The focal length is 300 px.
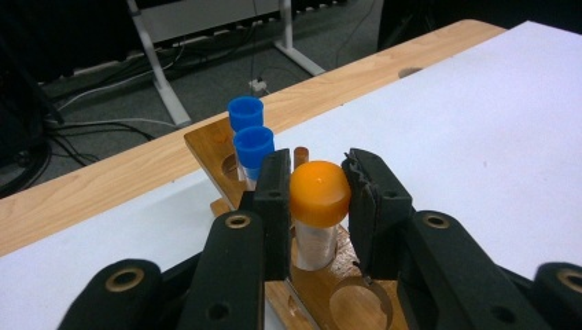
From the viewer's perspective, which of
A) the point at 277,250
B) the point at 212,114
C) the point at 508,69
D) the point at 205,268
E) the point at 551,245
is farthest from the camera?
the point at 212,114

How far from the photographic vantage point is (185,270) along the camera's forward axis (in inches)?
2.69

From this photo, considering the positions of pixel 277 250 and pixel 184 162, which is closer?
pixel 277 250

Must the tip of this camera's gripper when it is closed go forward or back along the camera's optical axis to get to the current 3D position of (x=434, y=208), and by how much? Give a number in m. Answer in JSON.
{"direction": "forward", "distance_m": 0.127}

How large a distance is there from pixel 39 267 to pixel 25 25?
1.824 meters

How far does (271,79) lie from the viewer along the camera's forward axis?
1580 millimetres

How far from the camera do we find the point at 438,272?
0.056 meters

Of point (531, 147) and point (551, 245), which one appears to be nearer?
point (551, 245)

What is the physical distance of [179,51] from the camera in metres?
1.808

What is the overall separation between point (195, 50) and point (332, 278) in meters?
2.008

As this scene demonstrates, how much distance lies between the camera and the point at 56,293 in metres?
0.207

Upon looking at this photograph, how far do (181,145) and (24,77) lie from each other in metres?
1.139

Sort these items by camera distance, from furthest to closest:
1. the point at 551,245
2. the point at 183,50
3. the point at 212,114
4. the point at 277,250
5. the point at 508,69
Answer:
the point at 183,50
the point at 212,114
the point at 508,69
the point at 551,245
the point at 277,250

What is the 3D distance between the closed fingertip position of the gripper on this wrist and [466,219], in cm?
17.8

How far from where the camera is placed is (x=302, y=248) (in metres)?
0.097

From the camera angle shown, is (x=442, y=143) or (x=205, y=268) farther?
(x=442, y=143)

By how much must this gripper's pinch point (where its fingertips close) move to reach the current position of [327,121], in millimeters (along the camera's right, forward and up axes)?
(30, 211, 55)

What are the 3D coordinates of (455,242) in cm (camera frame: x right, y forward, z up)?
(3.5, 6.3, -1.6)

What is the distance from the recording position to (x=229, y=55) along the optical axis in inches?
71.09

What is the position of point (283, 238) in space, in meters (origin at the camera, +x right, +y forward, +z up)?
(-0.002, 0.078, -0.019)

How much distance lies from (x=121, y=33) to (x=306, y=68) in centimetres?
110.4

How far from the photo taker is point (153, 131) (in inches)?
52.43

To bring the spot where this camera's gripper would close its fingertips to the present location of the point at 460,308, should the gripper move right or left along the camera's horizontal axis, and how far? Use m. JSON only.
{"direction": "right", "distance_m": 0.018}

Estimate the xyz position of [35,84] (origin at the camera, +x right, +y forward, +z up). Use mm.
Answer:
(-952, 1099, 301)

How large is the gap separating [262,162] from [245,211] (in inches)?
1.00

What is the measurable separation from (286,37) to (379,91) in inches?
58.36

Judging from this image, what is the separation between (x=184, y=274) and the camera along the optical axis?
0.068m
